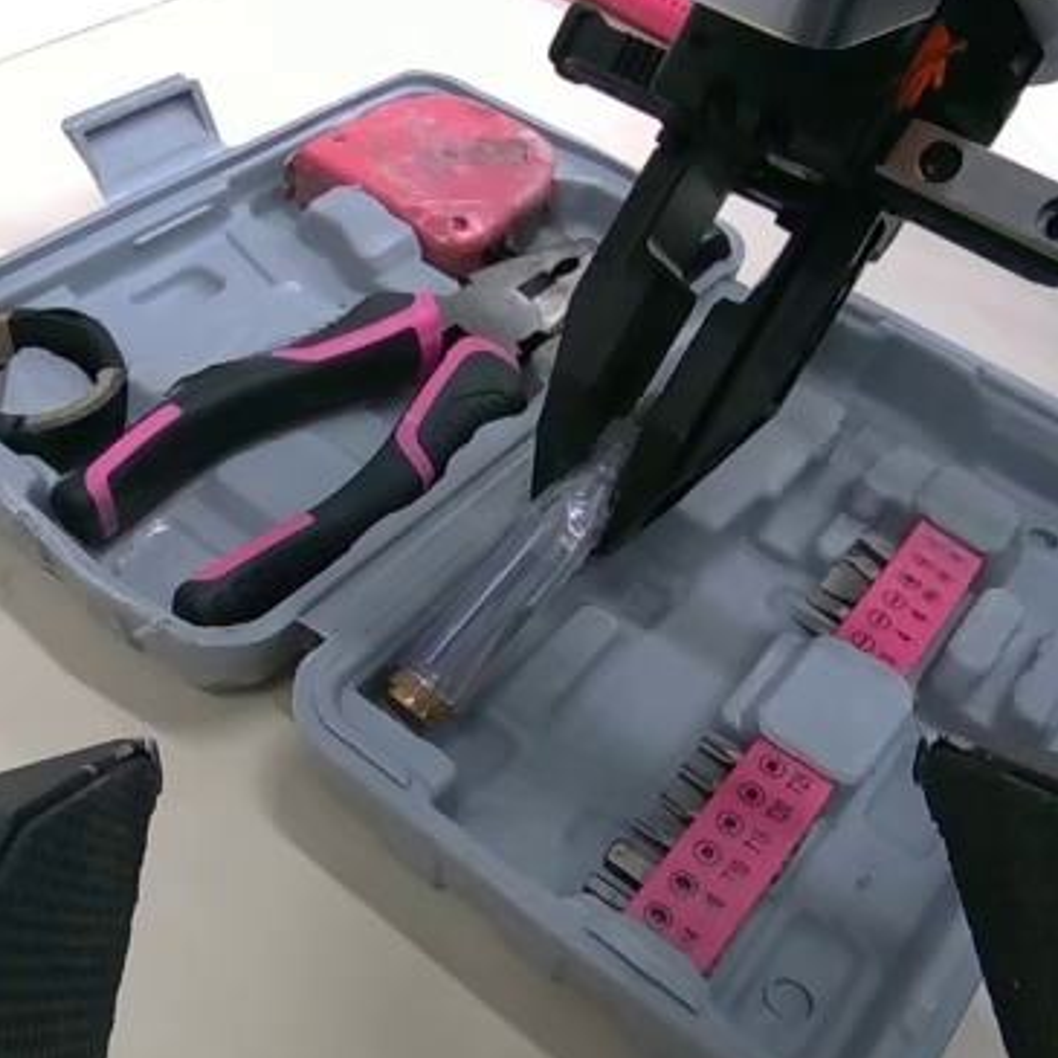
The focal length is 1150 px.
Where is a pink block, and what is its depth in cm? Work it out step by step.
Position in the image: (415, 178)
Opposite edges: (340, 128), (536, 222)
Size in the image = √((536 - 340)² + (222 - 128)²) = 217 px
Physical size ≈ 5.9 cm
Depth = focal length × physical size / size in the image = 1150 × 5.9 / 217 = 31.3 cm
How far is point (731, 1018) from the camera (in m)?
0.179
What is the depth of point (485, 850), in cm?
17.9
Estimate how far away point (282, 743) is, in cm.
21.0
